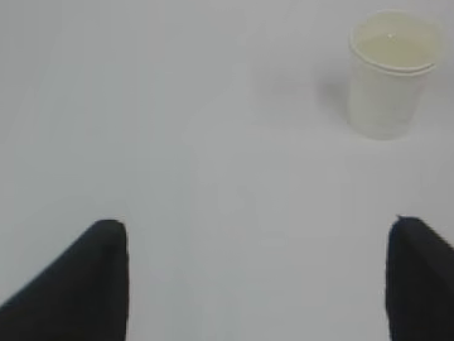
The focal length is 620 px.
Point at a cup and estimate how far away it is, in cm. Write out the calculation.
Location: (395, 47)
Edge pixels: (361, 131), (407, 14)
Span in pixels = sqrt((407 - 361)**2 + (131 - 14)**2) = 126 px
Actual span ~ 10.0 cm
Distance from the camera = focal length * actual span / span in pixels = 620 * 10.0 / 126 = 49.2 cm
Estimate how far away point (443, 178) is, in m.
0.473
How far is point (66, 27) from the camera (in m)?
0.600
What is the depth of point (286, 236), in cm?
43.4
